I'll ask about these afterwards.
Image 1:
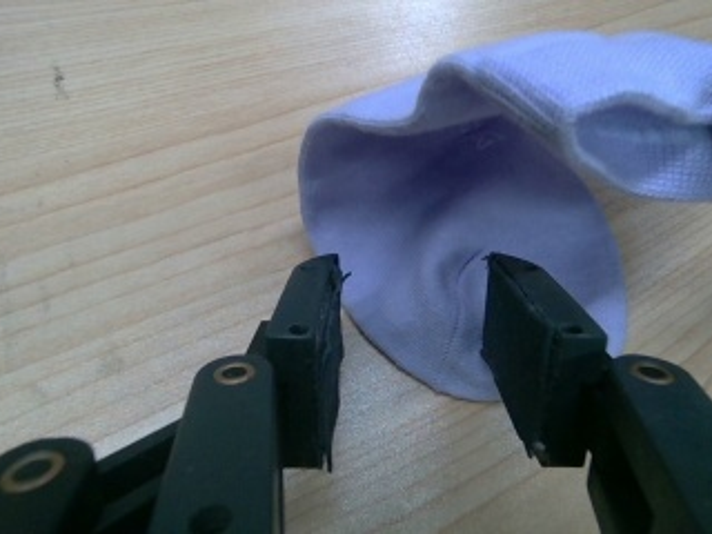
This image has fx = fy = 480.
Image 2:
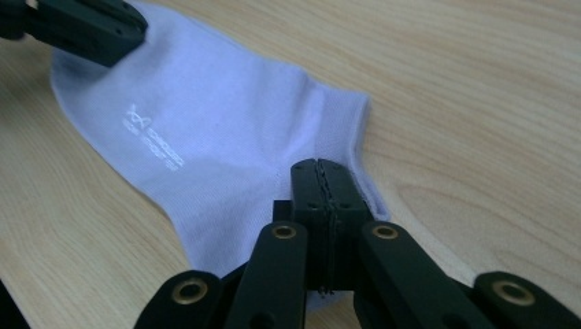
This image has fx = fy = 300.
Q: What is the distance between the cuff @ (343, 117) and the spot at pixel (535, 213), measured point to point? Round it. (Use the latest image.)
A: 3 in
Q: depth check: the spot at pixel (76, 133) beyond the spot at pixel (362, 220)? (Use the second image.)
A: yes
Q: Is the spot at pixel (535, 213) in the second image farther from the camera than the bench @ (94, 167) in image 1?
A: no
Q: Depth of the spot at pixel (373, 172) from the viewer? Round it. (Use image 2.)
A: 5 in
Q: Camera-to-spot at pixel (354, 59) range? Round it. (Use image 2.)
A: 6 in
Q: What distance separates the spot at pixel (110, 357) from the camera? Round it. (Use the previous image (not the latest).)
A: 4 in
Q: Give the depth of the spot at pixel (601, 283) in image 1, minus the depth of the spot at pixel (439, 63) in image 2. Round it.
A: -1 in
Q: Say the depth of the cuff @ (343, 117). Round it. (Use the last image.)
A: 4 in
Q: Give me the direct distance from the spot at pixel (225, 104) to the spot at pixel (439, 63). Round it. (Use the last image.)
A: 4 in
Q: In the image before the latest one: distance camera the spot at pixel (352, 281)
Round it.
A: 4 in
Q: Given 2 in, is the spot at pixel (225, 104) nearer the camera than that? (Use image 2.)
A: no
